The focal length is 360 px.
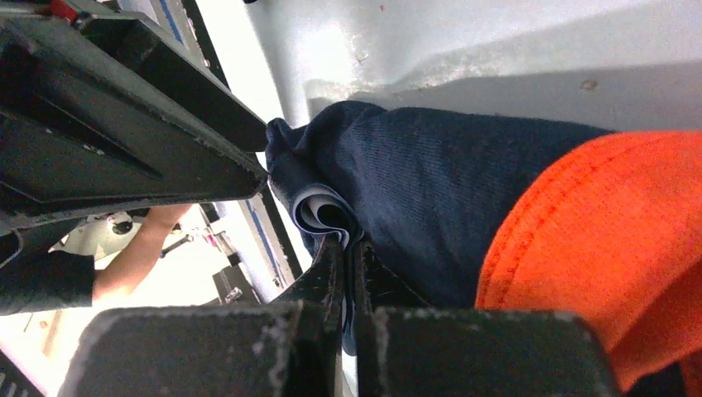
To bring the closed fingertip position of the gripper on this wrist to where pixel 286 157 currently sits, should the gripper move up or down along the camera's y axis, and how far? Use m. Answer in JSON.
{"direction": "up", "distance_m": 0.034}

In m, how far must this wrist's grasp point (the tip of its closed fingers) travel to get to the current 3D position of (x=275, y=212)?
0.168

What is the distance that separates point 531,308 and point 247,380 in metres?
0.048

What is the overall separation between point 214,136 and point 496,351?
11.7 centimetres

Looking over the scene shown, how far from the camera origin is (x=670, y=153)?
45 mm

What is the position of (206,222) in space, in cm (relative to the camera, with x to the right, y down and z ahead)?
(-35.4, 5.2, 85.3)

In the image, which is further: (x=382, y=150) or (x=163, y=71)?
(x=163, y=71)

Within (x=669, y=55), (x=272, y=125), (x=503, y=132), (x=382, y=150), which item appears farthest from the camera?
(x=272, y=125)

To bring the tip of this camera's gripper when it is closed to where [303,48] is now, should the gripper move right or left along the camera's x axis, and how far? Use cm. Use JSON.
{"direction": "left", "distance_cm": 1.8}

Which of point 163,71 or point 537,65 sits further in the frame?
point 163,71

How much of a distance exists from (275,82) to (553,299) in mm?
151

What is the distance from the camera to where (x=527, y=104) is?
0.219 feet

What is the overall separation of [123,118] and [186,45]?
200 mm

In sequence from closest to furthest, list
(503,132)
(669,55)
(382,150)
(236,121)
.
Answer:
1. (669,55)
2. (503,132)
3. (382,150)
4. (236,121)

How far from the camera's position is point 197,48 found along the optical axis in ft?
0.873

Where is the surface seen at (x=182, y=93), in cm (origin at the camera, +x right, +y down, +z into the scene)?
(-8.2, -5.1, 16.9)

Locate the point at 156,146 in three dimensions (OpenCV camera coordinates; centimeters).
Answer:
(-6.6, -1.8, 11.9)

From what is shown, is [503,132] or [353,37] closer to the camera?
[503,132]

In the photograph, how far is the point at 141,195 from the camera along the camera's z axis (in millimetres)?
127

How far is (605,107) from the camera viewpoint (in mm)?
56

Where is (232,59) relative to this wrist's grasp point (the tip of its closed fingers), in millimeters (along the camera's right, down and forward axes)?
(-73, -102, 63)

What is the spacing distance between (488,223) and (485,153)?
1.3 centimetres

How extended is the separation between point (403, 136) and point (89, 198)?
112 millimetres

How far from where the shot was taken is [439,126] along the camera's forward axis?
3.15 inches

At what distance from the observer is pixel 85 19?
125 mm

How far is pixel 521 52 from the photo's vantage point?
0.208 ft

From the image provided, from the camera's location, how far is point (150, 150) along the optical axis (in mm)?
119
